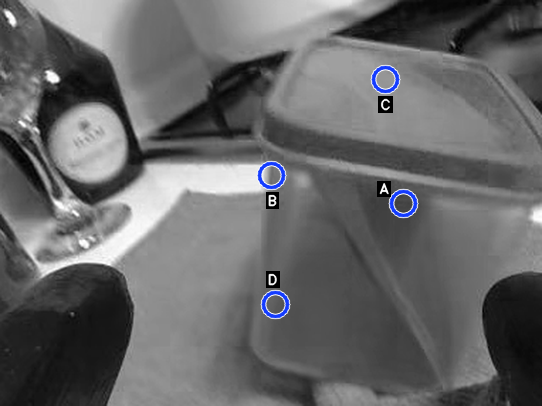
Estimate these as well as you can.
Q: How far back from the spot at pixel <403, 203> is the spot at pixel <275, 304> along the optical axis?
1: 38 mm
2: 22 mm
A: 2
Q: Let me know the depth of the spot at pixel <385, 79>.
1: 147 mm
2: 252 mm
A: 1
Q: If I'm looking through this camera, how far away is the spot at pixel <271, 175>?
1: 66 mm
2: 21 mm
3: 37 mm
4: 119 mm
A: 4
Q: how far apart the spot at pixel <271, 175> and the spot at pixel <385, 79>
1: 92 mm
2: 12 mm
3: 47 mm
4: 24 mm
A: 3
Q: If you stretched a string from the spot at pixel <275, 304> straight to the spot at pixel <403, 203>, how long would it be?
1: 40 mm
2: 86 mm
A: 1
